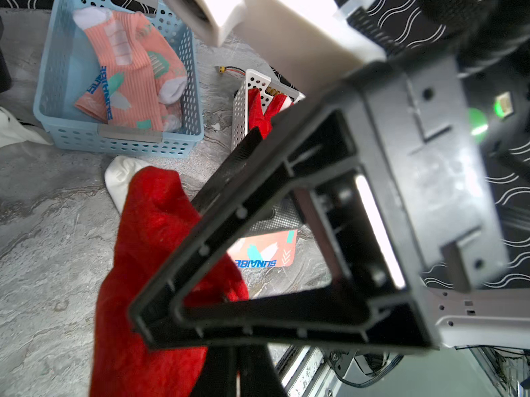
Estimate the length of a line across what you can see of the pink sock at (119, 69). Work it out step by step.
Actual size ≈ 8.3 cm
Edge pixels: (99, 75), (150, 61)
Size in pixels = √((150 − 99)² + (75 − 61)²) = 53 px
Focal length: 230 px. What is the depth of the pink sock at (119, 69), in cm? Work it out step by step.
Distance from the camera = focal length × actual size / size in pixels = 230 × 8.3 / 53 = 36.0 cm
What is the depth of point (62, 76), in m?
0.35
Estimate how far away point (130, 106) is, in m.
0.35
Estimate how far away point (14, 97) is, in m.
0.33
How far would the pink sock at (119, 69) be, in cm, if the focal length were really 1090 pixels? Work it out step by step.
Distance from the camera = focal length × actual size / size in pixels = 1090 × 8.3 / 53 = 170.7 cm
